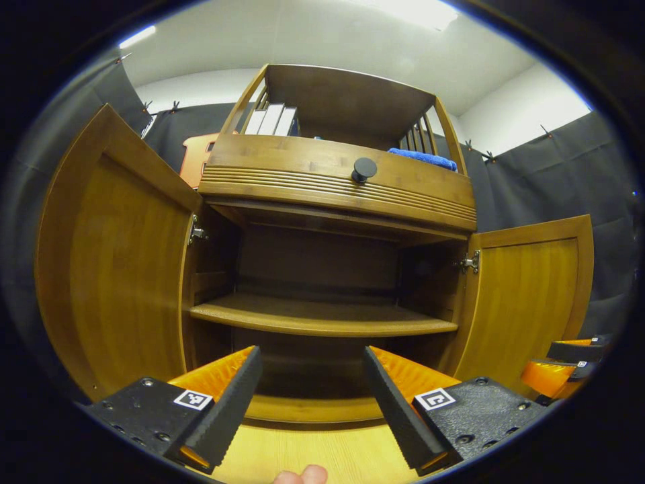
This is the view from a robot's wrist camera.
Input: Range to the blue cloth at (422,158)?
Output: 41.0 cm
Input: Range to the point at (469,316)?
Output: 31.8 cm
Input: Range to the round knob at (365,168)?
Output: 31.5 cm
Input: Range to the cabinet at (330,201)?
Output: 33.4 cm
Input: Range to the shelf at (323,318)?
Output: 40.5 cm
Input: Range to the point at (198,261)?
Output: 34.1 cm
